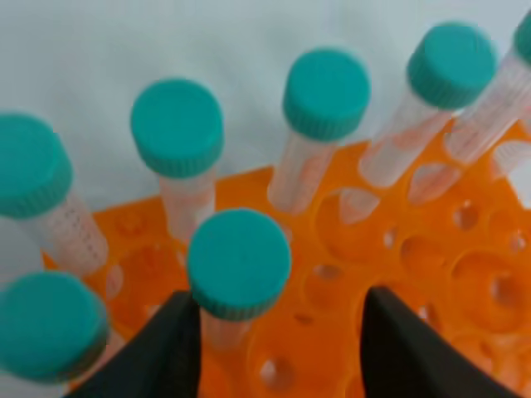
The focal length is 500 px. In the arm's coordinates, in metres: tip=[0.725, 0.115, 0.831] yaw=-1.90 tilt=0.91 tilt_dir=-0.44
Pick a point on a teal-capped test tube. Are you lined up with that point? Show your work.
Teal-capped test tube: pixel (237, 260)
Where the gripper would land if lowered straight down: (248, 384)
Offset right in the image ≈ -0.015 m
Offset up in the image ≈ 0.000 m
Image right, in the arm's axes = (cos(yaw), sin(yaw)) = (cos(-1.90), sin(-1.90)) = (-0.323, -0.946)
Image up, in the arm's axes = (-sin(yaw), cos(yaw)) = (0.946, -0.323)
Move = offset right × image right + offset up × image up = -0.015 × (-0.323, -0.946) + 0.000 × (0.946, -0.323) = (0.005, 0.014) m
Target = tip + move = (0.725, 0.115) + (0.005, 0.014) = (0.730, 0.129) m
Length of the move = √(0.005² + 0.014²) = 0.015 m
Lined up (within 0.02 m)? 0.015 < 0.02, so yes
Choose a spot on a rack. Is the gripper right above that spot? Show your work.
Rack: pixel (415, 249)
Where the gripper would land if lowered straight down: (248, 384)
Offset right in the image ≈ 0.056 m
Offset up in the image ≈ 0.038 m
Image right, in the arm's axes = (cos(yaw), sin(yaw)) = (cos(-1.90), sin(-1.90)) = (-0.323, -0.946)
Image up, in the arm's axes = (-sin(yaw), cos(yaw)) = (0.946, -0.323)
Move = offset right × image right + offset up × image up = 0.056 × (-0.323, -0.946) + 0.038 × (0.946, -0.323) = (0.018, -0.065) m
Target = tip + move = (0.725, 0.115) + (0.018, -0.065) = (0.743, 0.050) m
Length of the move = √(0.018² + (-0.065)²) = 0.067 m
Lined up (within 0.02 m)? 0.067 ≥ 0.02, so no
